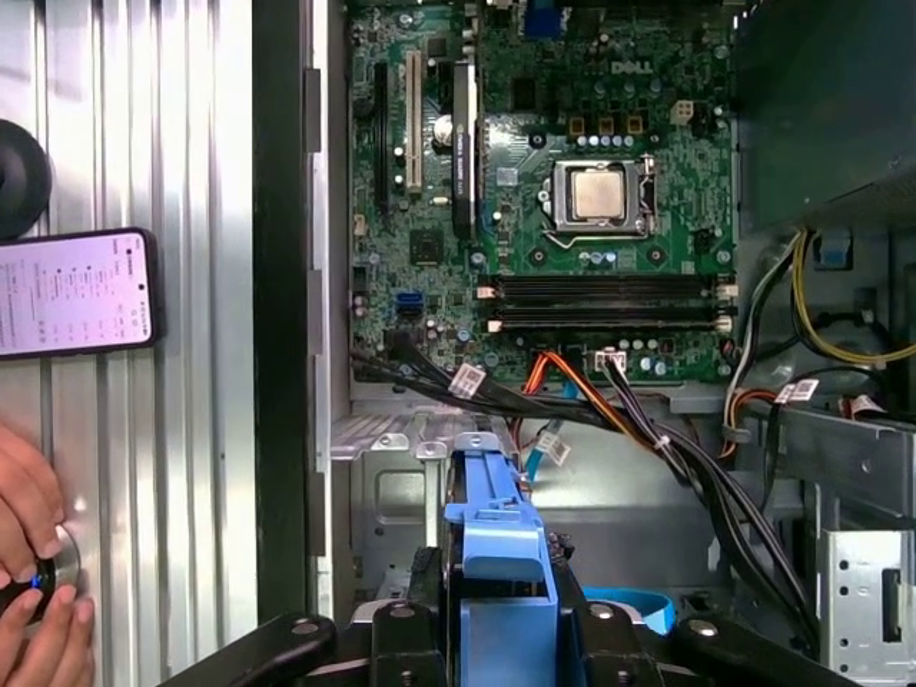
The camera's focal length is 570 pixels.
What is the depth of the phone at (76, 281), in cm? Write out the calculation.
Real span ≈ 7.8 cm
Edge pixels: (74, 234), (81, 353)
Span in the image = sqrt((81 - 74)^2 + (353 - 234)^2) = 119 px
Depth = focal length * real span / span in the image = 570 * 7.8 / 119 = 37.4 cm
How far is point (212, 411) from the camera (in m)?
0.382
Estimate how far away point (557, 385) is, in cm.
34.6
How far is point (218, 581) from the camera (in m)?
0.383
